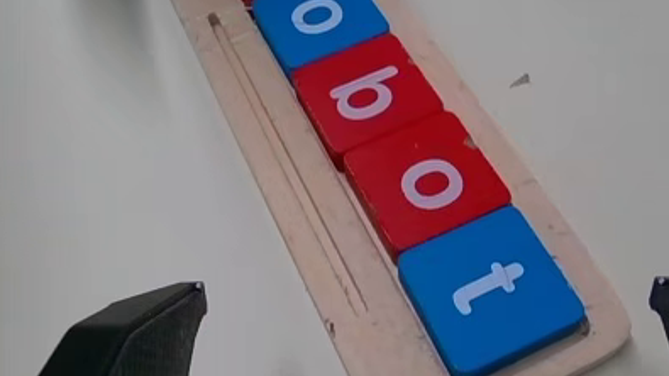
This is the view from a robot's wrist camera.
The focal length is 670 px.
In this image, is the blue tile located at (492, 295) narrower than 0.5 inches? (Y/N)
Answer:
N
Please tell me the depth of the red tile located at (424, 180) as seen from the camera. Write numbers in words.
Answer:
six inches
